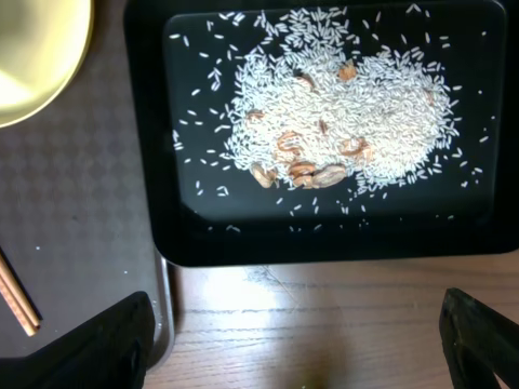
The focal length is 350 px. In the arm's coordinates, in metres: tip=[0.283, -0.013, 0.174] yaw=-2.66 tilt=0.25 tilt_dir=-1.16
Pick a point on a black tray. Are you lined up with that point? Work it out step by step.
Black tray: pixel (436, 219)
Where the gripper would land: (286, 195)
Error right in the picture ≈ 0.120 m
Error up in the picture ≈ -0.020 m
Picture right, in the arm's axes = (cos(yaw), sin(yaw)) = (cos(-2.66), sin(-2.66)) = (-0.886, -0.463)
Picture up, in the arm's axes = (-sin(yaw), cos(yaw)) = (0.463, -0.886)
Move = error right · picture right + error up · picture up = 0.120 · (-0.886, -0.463) + (-0.020) · (0.463, -0.886) = (-0.116, -0.038) m
Goal = tip + move = (0.283, -0.013) + (-0.116, -0.038) = (0.167, -0.051) m
Distance to move = √((-0.116)² + (-0.038)²) = 0.122 m
Lined up (within 0.02 m)? 0.122 ≥ 0.02, so no
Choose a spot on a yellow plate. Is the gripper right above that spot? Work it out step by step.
Yellow plate: pixel (39, 38)
Where the gripper would land: (286, 195)
Error right in the picture ≈ -0.178 m
Error up in the picture ≈ 0.115 m
Picture right, in the arm's axes = (cos(yaw), sin(yaw)) = (cos(-2.66), sin(-2.66)) = (-0.886, -0.463)
Picture up, in the arm's axes = (-sin(yaw), cos(yaw)) = (0.463, -0.886)
Move = error right · picture right + error up · picture up = -0.178 · (-0.886, -0.463) + 0.115 · (0.463, -0.886) = (0.211, -0.019) m
Goal = tip + move = (0.283, -0.013) + (0.211, -0.019) = (0.494, -0.032) m
Distance to move = √(0.211² + (-0.019)²) = 0.212 m
Lined up (within 0.02 m)? 0.212 ≥ 0.02, so no
